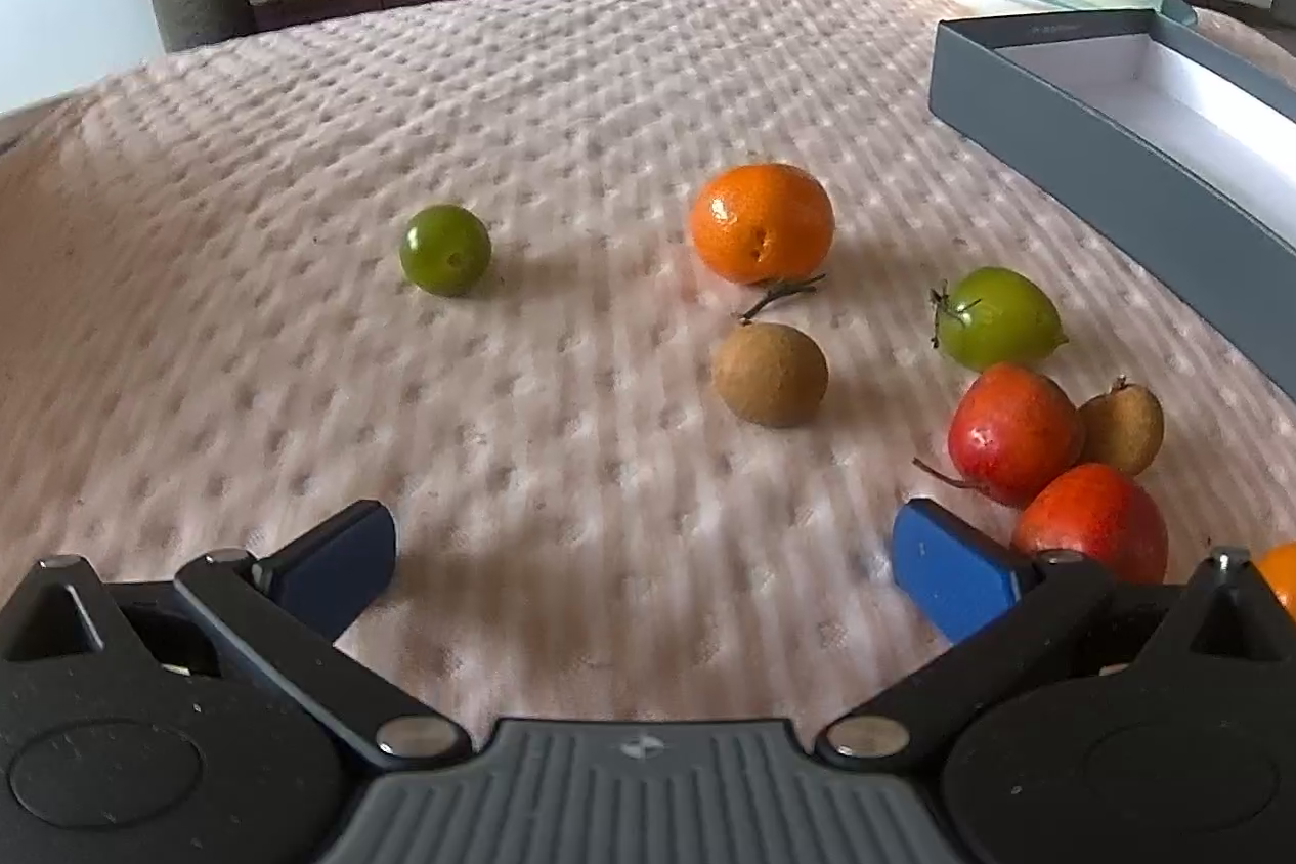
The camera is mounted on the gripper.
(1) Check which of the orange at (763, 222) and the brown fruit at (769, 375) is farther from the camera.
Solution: The orange.
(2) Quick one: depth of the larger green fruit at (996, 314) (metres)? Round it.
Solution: 0.18 metres.
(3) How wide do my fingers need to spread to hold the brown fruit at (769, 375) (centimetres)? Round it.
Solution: 3 centimetres.
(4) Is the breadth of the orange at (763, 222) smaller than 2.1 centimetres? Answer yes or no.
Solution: No.
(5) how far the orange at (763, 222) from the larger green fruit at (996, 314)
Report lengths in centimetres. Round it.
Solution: 7 centimetres.
